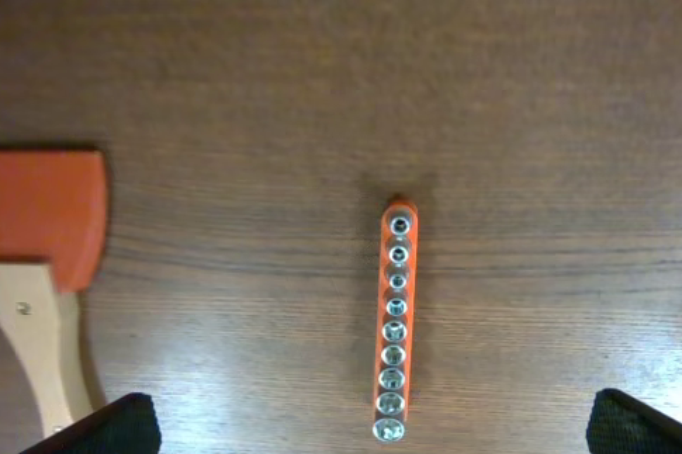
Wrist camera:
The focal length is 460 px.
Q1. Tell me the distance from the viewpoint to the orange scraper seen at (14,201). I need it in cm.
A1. 21.7 cm

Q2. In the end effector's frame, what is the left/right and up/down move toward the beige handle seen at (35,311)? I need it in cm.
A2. 17.0 cm to the left, then 5.3 cm down

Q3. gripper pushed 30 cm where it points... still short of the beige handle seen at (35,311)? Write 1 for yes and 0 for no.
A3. 0

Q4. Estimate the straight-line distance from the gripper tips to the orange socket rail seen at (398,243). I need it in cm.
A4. 11.1 cm

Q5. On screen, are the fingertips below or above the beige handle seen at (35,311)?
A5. Below

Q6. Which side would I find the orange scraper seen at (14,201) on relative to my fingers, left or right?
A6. Left

